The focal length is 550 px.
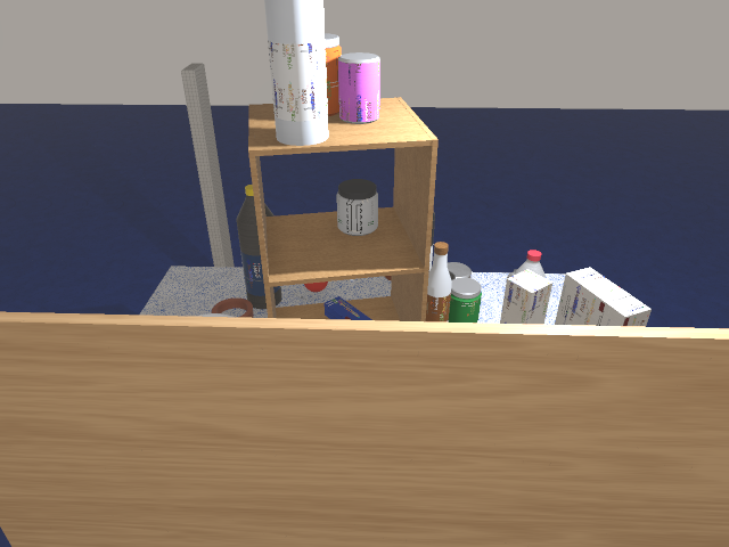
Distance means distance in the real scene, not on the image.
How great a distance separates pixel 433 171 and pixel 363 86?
0.630ft

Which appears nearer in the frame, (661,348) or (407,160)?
(661,348)

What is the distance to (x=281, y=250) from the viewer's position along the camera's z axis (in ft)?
3.664

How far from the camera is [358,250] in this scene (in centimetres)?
111.6

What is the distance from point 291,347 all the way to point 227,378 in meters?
0.102

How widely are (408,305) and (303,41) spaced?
0.611m

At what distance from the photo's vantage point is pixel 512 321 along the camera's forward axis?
117.5cm

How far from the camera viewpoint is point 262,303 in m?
1.380

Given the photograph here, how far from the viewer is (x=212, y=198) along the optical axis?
2348mm

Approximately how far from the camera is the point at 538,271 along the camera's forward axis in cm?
125.8

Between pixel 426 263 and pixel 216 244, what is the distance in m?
1.617

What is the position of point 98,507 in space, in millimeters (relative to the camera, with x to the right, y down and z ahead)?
(-415, 365, 862)

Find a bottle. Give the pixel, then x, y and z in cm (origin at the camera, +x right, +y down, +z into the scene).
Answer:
(439, 286), at (16.4, 2.9, 121.5)

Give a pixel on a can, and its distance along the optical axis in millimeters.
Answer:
(359, 88), 962 millimeters

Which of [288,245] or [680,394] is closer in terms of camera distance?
[680,394]

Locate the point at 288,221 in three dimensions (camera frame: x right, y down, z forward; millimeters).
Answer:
(-168, -115, 1225)

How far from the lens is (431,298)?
1.236 metres

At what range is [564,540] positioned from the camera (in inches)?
33.76

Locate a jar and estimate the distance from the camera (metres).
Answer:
(465, 300), 1.279 metres

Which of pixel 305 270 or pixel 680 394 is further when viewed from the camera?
pixel 305 270
